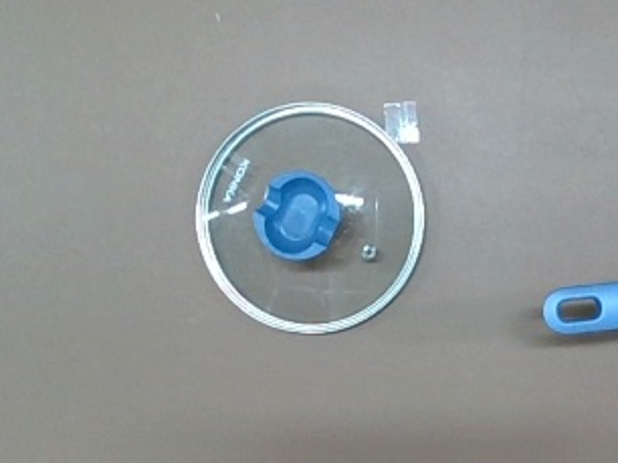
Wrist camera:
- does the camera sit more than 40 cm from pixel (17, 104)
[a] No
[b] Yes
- b
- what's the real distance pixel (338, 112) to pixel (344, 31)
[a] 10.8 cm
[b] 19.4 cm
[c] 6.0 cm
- c
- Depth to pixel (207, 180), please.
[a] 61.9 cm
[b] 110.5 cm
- a
